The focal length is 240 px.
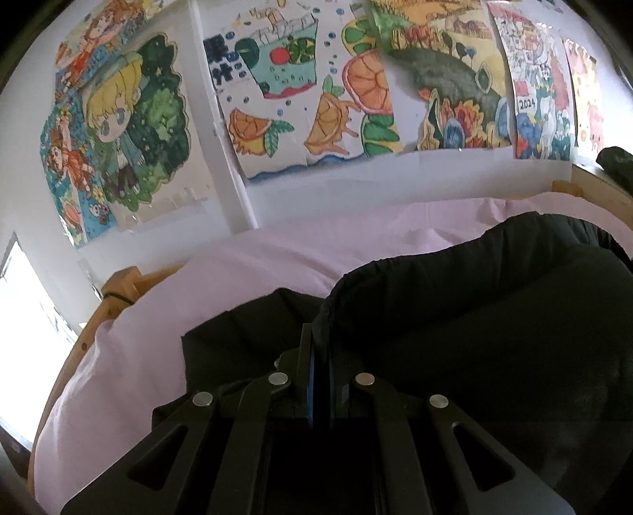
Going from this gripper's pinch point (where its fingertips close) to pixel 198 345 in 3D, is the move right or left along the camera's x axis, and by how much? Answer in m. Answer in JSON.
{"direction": "left", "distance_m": 0.099}

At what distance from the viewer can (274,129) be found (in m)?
0.319

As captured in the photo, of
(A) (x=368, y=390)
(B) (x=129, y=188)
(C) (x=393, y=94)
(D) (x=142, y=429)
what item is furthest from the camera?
(B) (x=129, y=188)

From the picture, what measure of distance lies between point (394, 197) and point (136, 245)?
531 mm

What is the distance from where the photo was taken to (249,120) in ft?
1.011

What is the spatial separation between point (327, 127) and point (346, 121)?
0.031 metres

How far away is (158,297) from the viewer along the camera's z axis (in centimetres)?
25.0

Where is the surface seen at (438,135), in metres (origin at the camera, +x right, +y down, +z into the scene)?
(0.208, -0.224, 0.334)

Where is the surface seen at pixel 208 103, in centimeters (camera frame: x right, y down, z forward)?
(-16.9, -25.2, 28.7)

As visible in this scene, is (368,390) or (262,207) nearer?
(368,390)

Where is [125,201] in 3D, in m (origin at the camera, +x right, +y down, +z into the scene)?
(-0.383, -0.129, 0.358)

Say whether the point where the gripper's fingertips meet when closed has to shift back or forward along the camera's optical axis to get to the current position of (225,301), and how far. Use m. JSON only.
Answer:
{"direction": "forward", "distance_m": 0.100}

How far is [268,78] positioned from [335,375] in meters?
0.382

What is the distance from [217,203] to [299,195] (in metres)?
0.143

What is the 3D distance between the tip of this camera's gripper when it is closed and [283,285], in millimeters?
115

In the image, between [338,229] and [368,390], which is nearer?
[368,390]

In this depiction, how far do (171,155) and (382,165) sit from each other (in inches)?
14.05

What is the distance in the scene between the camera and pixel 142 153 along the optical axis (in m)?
0.314

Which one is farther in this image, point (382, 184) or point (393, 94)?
point (382, 184)

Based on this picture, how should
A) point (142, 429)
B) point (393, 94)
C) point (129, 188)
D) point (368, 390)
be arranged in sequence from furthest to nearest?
point (129, 188), point (393, 94), point (142, 429), point (368, 390)

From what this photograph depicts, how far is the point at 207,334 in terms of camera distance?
0.183 meters

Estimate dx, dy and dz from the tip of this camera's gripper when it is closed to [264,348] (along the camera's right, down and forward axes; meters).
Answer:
(-0.038, 0.025, 0.035)

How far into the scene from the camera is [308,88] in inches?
11.36

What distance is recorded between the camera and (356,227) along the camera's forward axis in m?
0.318

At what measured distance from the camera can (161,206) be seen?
1.230 ft

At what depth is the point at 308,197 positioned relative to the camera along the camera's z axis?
0.387m
